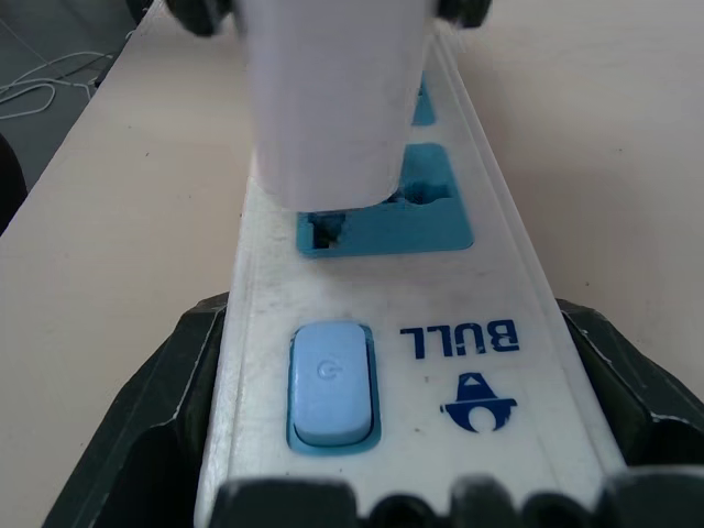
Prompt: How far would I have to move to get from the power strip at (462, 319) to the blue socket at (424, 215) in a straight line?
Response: 2.3 centimeters

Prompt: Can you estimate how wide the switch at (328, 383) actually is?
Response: 1.2 centimeters

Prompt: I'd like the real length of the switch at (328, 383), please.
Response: 1.9 centimeters

